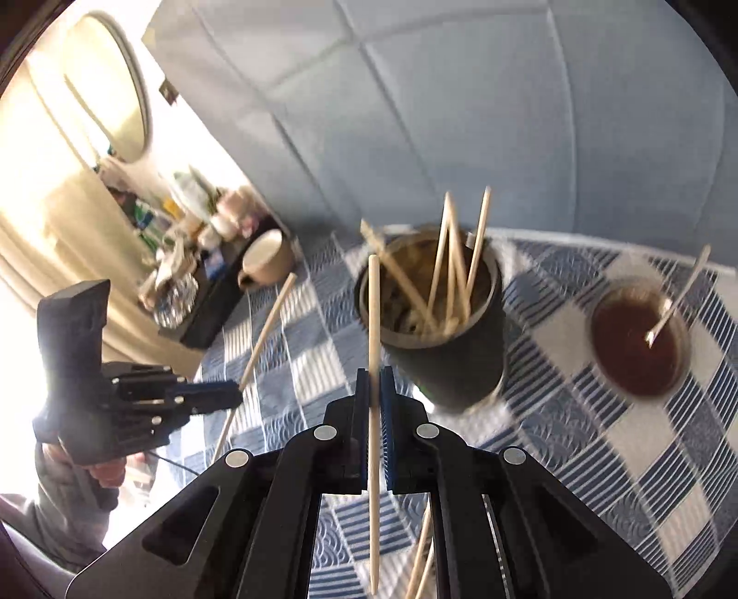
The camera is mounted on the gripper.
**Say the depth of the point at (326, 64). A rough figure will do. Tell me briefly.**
The point at (326, 64) sits about 0.25 m away.

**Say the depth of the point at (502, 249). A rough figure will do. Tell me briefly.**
The point at (502, 249) sits about 0.37 m away.

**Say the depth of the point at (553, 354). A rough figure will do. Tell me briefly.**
The point at (553, 354) sits about 0.27 m away.

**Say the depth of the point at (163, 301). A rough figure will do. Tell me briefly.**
The point at (163, 301) sits about 0.57 m away.

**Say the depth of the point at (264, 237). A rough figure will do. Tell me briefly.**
The point at (264, 237) sits about 0.55 m away.

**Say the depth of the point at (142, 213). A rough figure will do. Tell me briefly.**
The point at (142, 213) sits about 0.72 m away.

